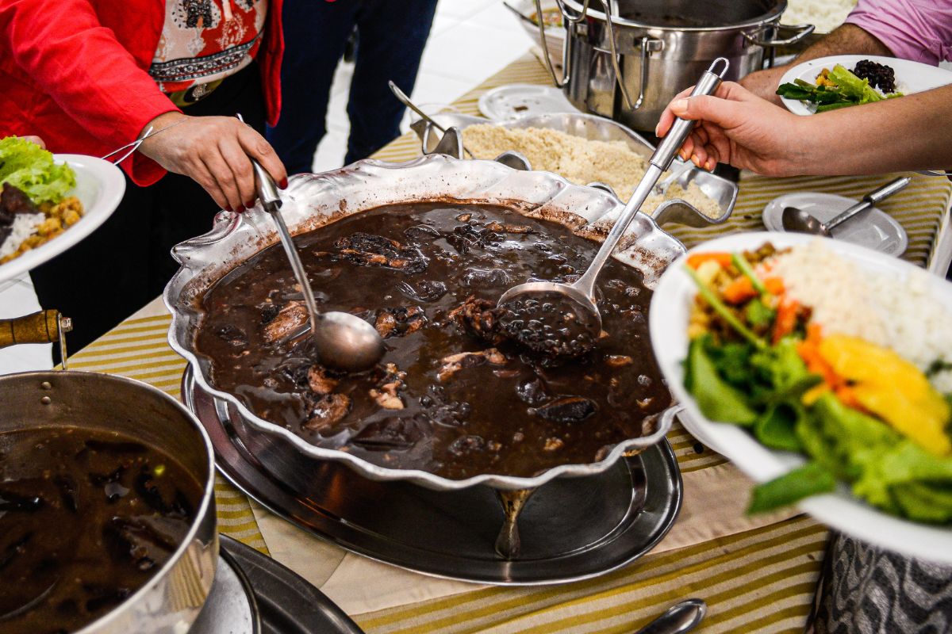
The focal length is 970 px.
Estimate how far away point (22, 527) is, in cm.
67.4
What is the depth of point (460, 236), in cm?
103.5
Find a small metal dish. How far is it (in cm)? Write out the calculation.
Position in the image: (605, 132)
Edges: (414, 124), (734, 198)
Size in the image = √((734 − 414)² + (198 − 124)²) = 328 px
Actual size ≈ 42.3 cm
Distance from the camera = focal length × actual size / size in the image = 970 × 42.3 / 328 = 125.1 cm
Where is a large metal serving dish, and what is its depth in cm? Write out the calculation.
Position in the image: (400, 189)
Edges: (171, 280), (681, 250)
Size in the image = √((681 − 171)² + (280 − 250)²) = 511 px
Actual size ≈ 55.6 cm
Distance from the camera = focal length × actual size / size in the image = 970 × 55.6 / 511 = 105.5 cm
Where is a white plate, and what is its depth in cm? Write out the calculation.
Position in the image: (847, 232)
Edges: (769, 201), (908, 239)
Size in the image = √((908 − 769)² + (239 − 201)²) = 144 px
Actual size ≈ 17.8 cm
Distance from the camera = focal length × actual size / size in the image = 970 × 17.8 / 144 = 119.9 cm
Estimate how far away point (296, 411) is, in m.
0.823
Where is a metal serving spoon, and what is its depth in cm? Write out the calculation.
Position in the image: (642, 192)
Edges: (566, 299), (727, 63)
Size in the image = √((727 − 566)² + (299 − 63)²) = 286 px
Actual size ≈ 27.5 cm
Distance from the camera = focal length × actual size / size in the image = 970 × 27.5 / 286 = 93.3 cm
